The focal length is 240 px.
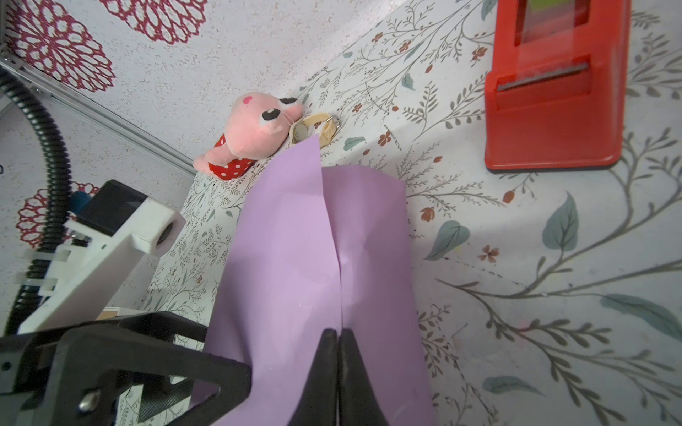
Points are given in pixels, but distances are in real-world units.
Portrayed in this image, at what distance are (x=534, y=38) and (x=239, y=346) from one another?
23.8cm

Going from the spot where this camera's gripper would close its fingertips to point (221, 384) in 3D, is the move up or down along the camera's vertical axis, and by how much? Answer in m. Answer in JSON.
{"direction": "down", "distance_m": 0.035}

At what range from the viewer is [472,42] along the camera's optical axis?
9.06 inches

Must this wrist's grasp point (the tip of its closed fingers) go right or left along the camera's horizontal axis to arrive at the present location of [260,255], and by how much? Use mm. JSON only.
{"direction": "left", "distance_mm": 48}

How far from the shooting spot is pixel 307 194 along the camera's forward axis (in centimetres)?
13.3

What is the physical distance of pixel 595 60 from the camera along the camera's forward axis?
0.09 metres

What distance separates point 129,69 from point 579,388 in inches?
30.65

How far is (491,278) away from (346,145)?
20.2 cm

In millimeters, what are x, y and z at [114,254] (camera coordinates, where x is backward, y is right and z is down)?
(-144, -136, 27)

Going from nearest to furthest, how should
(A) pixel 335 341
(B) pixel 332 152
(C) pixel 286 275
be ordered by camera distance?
1. (A) pixel 335 341
2. (C) pixel 286 275
3. (B) pixel 332 152

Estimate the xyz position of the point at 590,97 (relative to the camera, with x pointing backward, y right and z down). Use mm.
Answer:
(-102, 108, -44)

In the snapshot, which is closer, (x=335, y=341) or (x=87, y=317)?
(x=335, y=341)

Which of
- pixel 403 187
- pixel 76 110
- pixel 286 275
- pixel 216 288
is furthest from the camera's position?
pixel 76 110

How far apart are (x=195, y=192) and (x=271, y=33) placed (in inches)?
15.96

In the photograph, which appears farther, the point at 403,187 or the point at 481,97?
the point at 481,97

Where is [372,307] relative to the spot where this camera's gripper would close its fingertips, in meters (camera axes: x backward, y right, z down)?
(-0.020, 0.017, -0.005)

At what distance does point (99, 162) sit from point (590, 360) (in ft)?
2.89

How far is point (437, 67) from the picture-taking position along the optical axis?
246 mm

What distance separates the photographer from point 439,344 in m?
0.14

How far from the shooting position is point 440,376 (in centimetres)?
13.8

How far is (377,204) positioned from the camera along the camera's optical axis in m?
0.14

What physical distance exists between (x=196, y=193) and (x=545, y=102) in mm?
688

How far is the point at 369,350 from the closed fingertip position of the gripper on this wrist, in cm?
2.2

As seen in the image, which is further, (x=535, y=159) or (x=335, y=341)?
(x=535, y=159)

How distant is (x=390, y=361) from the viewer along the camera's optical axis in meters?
0.11

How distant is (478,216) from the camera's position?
16.1 centimetres

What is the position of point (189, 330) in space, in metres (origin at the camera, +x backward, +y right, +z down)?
(-0.188, -0.119, 0.092)
